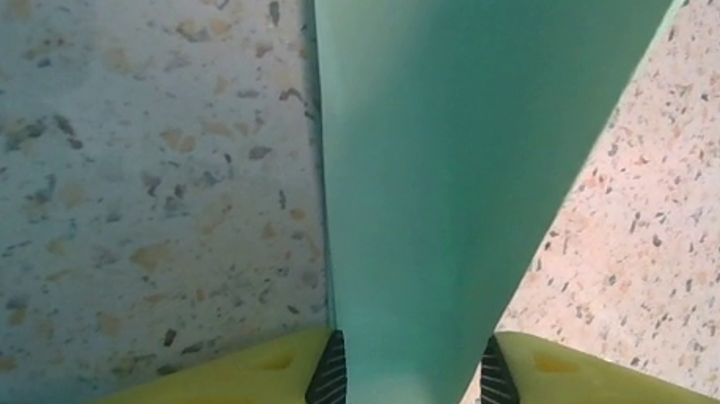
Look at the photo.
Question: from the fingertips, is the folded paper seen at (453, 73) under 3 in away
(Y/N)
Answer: Y

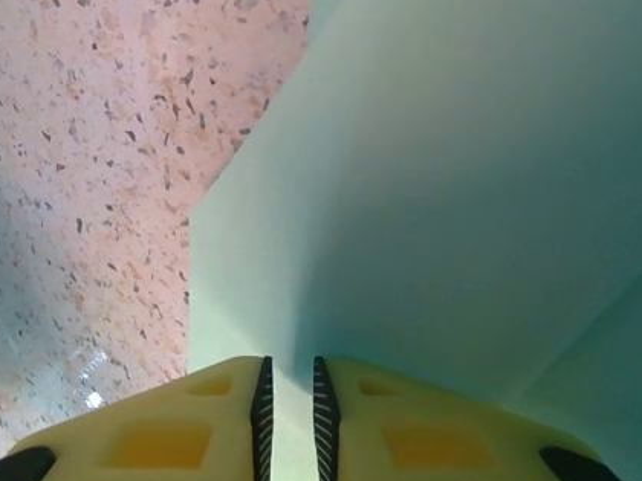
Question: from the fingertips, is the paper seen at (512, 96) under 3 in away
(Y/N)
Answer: Y

